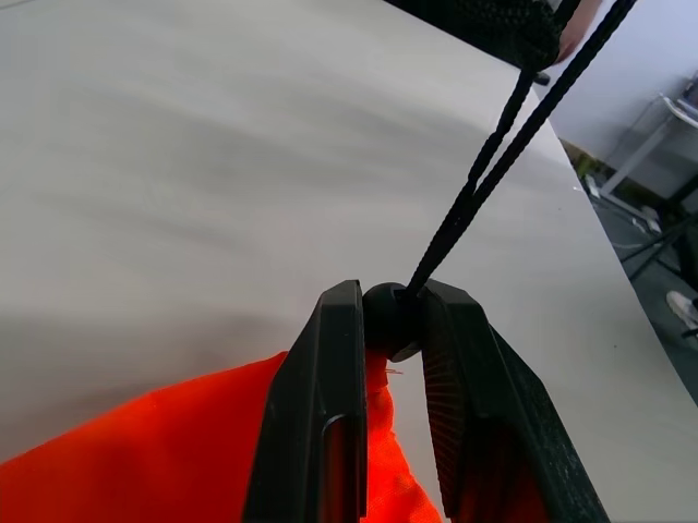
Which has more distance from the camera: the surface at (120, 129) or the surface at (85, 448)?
the surface at (120, 129)
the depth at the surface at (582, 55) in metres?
around 0.073m
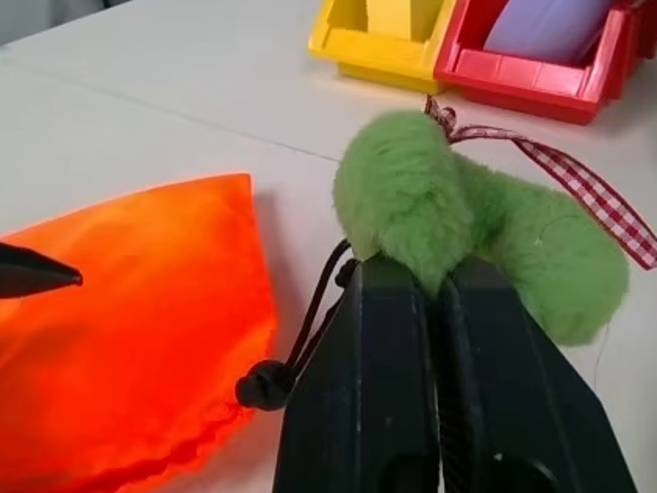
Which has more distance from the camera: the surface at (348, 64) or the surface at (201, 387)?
the surface at (348, 64)
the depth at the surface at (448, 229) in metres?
around 0.089m
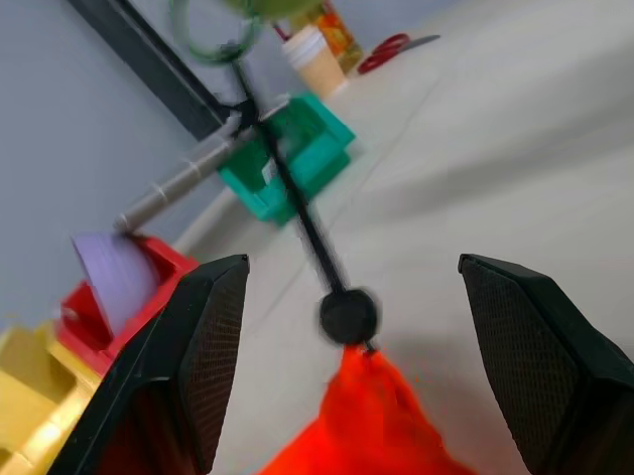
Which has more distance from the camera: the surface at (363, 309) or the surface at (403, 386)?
the surface at (403, 386)
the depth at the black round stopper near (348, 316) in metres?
around 0.097m
